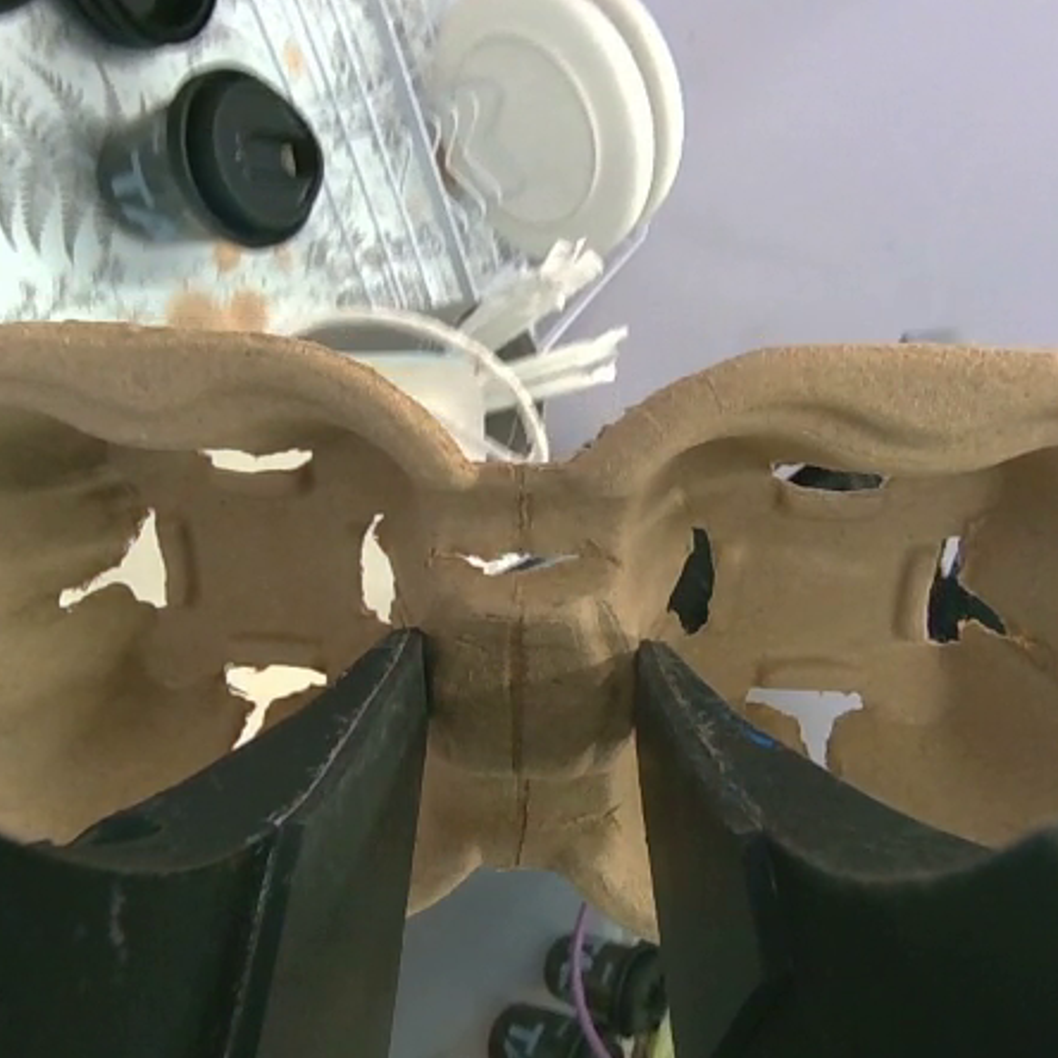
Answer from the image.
If y increases upward from the bottom of the image, is the y of the brown pulp cup carrier minus the y of the black coffee cup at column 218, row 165 negative or positive? negative
Using the usual image convention with the origin at the top-left corner, which has a greater row index: the brown pulp cup carrier or the black coffee cup? the brown pulp cup carrier
Suppose a laser rangefinder on the camera measures both. Which reflection returns later, the black coffee cup or the brown pulp cup carrier? the black coffee cup
Moving at the same steady speed straight from the camera, which could the gripper reach first, the brown pulp cup carrier or the black coffee cup? the brown pulp cup carrier
Is a small leftward camera yaw a good way to centre the brown pulp cup carrier? yes
Which side edge of the image is the black coffee cup not close to, right or left? right
